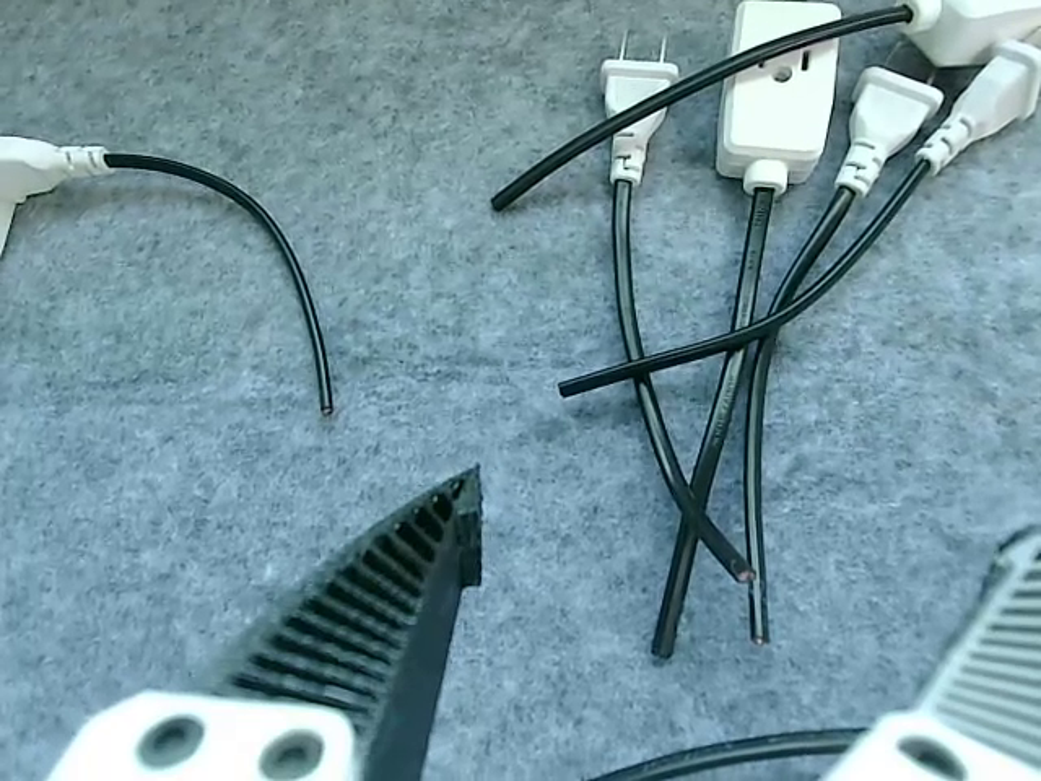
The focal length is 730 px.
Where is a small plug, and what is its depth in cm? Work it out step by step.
Location: (895, 104)
Edges: (861, 196), (906, 77)
Size in pixels = √((906 − 861)² + (196 − 77)²) = 127 px
Physical size ≈ 3.8 cm
Distance from the camera = focal length × physical size / size in pixels = 730 × 3.8 / 127 = 21.8 cm
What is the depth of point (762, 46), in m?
0.206
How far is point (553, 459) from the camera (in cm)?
19.9
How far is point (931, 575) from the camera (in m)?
0.179
